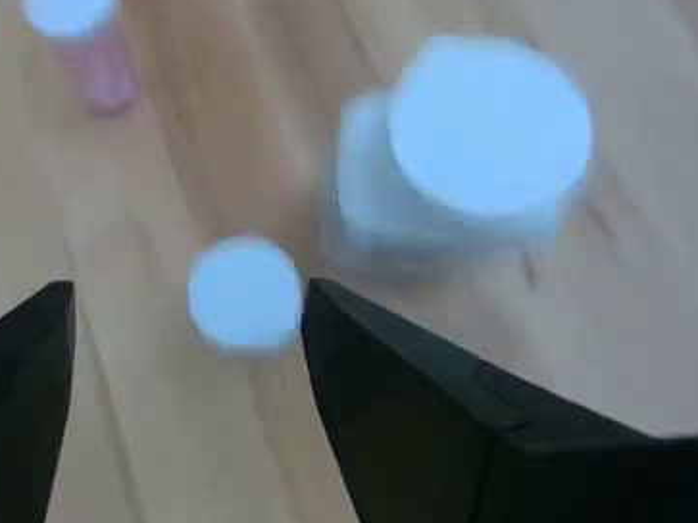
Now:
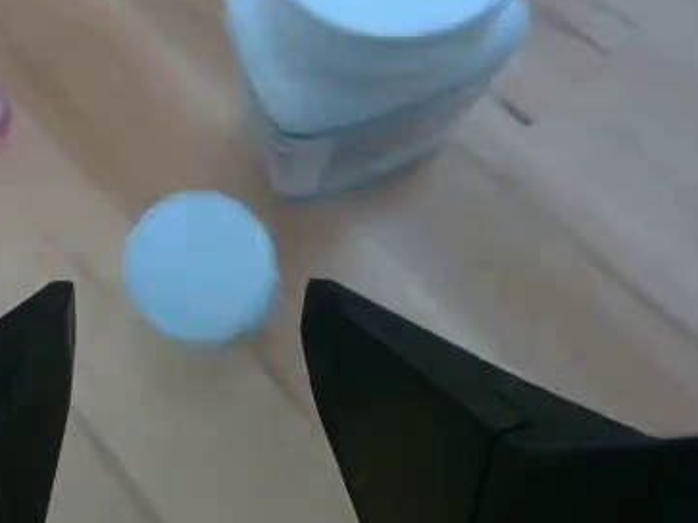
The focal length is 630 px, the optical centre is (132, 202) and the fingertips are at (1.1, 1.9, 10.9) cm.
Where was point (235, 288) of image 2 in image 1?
[267, 324]
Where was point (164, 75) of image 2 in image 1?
[270, 123]
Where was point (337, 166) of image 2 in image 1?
[374, 258]
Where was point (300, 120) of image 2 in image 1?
[361, 218]
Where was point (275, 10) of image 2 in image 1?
[378, 150]
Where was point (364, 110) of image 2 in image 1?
[411, 232]
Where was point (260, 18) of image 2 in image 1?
[364, 146]
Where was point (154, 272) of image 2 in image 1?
[215, 288]
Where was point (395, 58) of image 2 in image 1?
[446, 218]
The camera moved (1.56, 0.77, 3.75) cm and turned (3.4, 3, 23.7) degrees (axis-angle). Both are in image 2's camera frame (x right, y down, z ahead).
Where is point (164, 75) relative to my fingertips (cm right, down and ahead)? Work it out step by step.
Match in image 1: (270, 123)
Lens distortion: small
Corrected for the turn = (270, 123) rotated by (-3.4, -3, -23.7) degrees = (201, 119)
Shift in y = 119 - 75 = 44 px
Pixels from centre = 119 - 202 = -83 px
Depth = (focal length · move down - pixels from centre · move ahead) / shift = (630 · 0.77 - (-83) · 3.75) / 44 = (485.1 - (-311.25)) / 44 = 796.35 / 44 = 18.1 cm
Right of the camera = (x - centre x) · depth / focal length = (164 - 132) · 18.1 / 630 = 0.9 cm
Down from the camera = (y - centre y) · depth / focal length = (75 - 202) · 18.1 / 630 = -3.6 cm
From the fingertips = (right, down, depth) - fingertips = (0.9, -3.6, 18.1) - (1.1, 1.9, 10.9) = (-0.2, -5.5, 7.2) cm
If I closed now, would that point be between the fingertips? no
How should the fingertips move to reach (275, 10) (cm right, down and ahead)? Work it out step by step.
Match in image 1: (378, 150)
Lens distortion: small
Corrected for the turn = (378, 150) rotated by (-3.4, -3, -23.7) degrees = (307, 102)
Shift in y = 102 - 10 = 92 px
Pixels from centre = 102 - 202 = -100 px
Depth = (focal length · move down - pixels from centre · move ahead) / shift = (630 · 0.77 - (-100) · 3.75) / 92 = (485.1 - (-375)) / 92 = 860.1 / 92 = 9.3 cm
Right of the camera = (x - centre x) · depth / focal length = (275 - 132) · 9.3 / 630 = 2.1 cm
Down from the camera = (y - centre y) · depth / focal length = (10 - 202) · 9.3 / 630 = -2.8 cm
From the fingertips = (right, down, depth) - fingertips = (2.1, -2.8, 9.3) - (1.1, 1.9, 10.9) = (1.0, -4.7, -1.6) cm
If I closed now, would that point be between the fingertips? no
